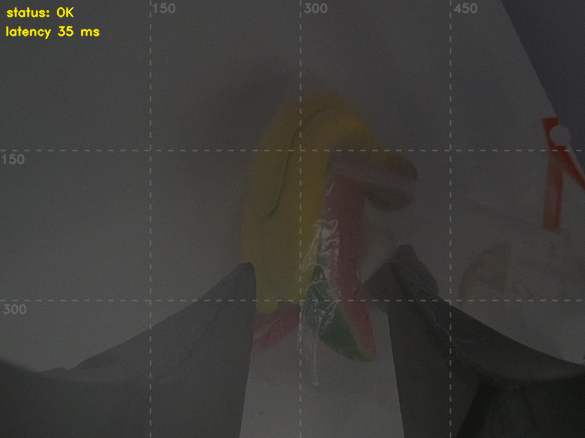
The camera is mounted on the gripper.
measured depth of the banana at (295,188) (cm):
27.0
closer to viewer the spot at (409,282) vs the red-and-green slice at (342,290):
spot at (409,282)
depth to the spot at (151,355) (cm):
7.9
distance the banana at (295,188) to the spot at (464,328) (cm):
18.8
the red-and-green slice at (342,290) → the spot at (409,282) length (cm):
15.7
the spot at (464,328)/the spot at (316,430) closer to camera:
spot at (464,328)
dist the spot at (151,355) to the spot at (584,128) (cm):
73.4
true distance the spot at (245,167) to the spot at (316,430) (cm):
19.3
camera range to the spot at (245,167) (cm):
33.7
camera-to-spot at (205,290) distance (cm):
30.1
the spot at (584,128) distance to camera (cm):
63.5
